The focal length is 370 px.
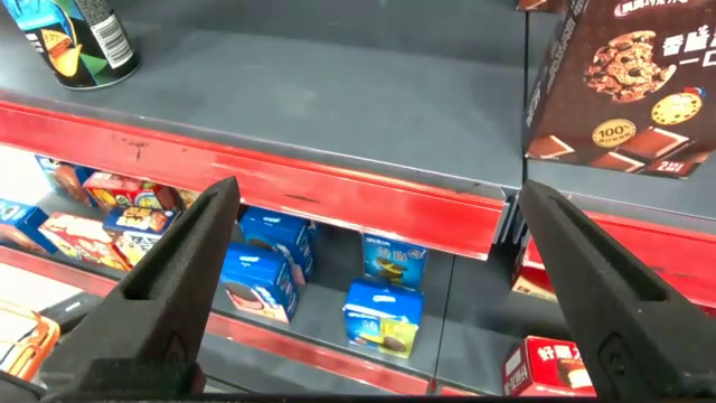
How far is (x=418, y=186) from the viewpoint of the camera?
22.7 cm

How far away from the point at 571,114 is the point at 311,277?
20.19 inches

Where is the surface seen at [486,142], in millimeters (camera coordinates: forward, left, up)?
(242, -86, 38)

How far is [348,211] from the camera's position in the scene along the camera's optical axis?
0.250 meters

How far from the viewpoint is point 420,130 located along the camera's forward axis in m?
0.254

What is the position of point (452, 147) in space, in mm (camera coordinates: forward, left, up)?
(242, -63, 35)

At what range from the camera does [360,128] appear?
10.18 inches

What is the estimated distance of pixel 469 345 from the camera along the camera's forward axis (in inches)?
22.16

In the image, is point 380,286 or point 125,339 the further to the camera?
point 380,286

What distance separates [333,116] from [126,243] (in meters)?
0.477

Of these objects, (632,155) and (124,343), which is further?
(632,155)

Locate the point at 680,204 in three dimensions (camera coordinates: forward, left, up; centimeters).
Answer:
(20.2, -18.1, -0.2)

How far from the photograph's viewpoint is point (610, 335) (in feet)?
0.259

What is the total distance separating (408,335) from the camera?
489 millimetres

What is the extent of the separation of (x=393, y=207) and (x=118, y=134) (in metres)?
0.215

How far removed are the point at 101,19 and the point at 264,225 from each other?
315mm

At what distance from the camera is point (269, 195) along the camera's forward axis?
263 millimetres

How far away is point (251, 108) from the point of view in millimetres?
279

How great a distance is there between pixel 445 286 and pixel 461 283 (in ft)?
0.089

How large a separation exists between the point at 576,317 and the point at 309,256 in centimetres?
54.0

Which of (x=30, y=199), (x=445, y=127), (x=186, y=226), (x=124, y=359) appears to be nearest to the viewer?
(x=124, y=359)

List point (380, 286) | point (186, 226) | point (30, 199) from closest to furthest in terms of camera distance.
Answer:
point (186, 226)
point (380, 286)
point (30, 199)

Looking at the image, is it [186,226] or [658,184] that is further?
[658,184]
